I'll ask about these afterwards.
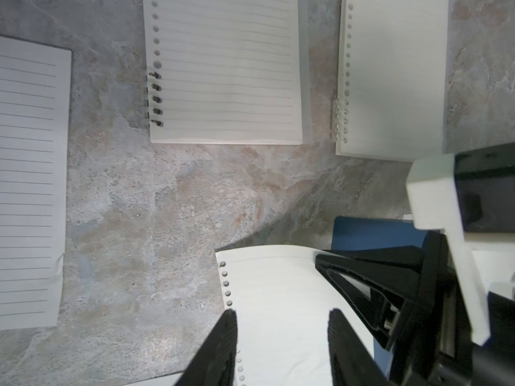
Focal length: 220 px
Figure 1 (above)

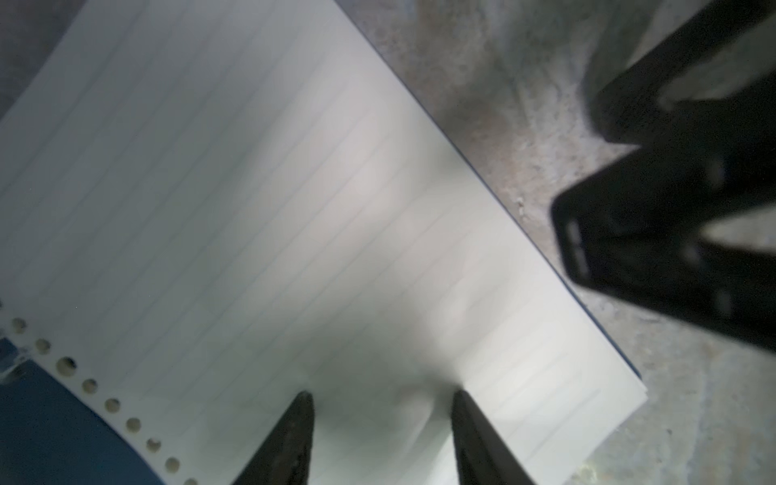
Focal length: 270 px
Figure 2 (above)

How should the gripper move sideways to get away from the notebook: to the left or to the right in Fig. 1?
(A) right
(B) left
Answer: B
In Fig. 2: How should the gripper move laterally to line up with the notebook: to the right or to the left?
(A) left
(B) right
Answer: A
